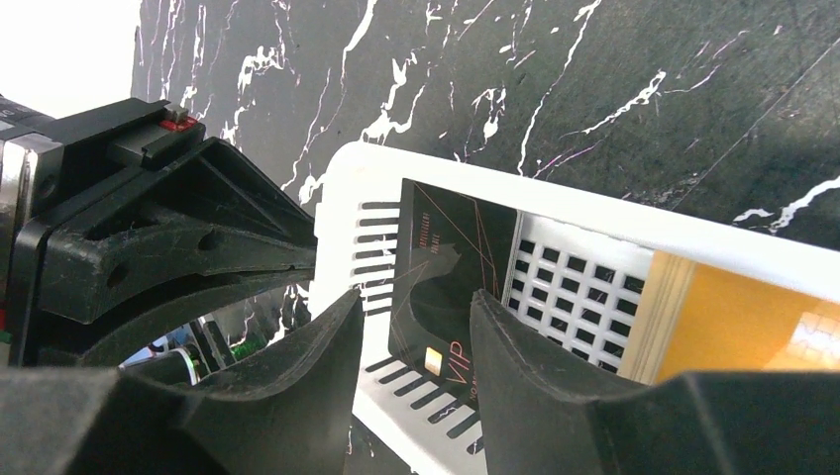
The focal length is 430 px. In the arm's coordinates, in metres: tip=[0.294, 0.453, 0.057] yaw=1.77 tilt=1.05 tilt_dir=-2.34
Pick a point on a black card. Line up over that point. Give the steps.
Black card: at (456, 235)
Where the gripper would land: (458, 287)
Gap right in the picture ≈ 0.001 m
Gap up in the picture ≈ 0.020 m
Picture right, in the arm's axes = (cos(yaw), sin(yaw)) = (cos(1.77), sin(1.77)) = (-0.198, 0.980)
Picture up, in the arm's axes = (-sin(yaw), cos(yaw)) = (-0.980, -0.198)
Move = gap right * picture right + gap up * picture up = 0.001 * (-0.198, 0.980) + 0.020 * (-0.980, -0.198) = (-0.020, -0.003) m
Goal = tip + move = (0.294, 0.453) + (-0.020, -0.003) = (0.274, 0.450) m
Length of the move = sqrt((-0.020)^2 + (-0.003)^2) = 0.02022 m
Lined up already (within 0.02 m)? 0.02022 >= 0.02, so no
